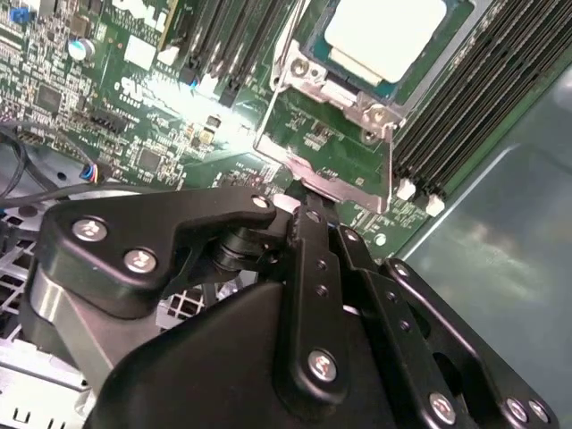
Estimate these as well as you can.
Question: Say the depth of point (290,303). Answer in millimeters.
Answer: It's roughly 76 mm from the lens.

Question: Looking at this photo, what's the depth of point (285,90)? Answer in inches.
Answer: Somewhere near 7.2 in.

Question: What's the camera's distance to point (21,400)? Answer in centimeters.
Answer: It's roughly 19.0 cm from the lens.

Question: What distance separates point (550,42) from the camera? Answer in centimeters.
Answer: The camera is 16.6 cm from point (550,42).

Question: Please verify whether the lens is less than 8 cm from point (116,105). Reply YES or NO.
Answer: NO

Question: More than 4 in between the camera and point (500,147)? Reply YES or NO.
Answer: YES

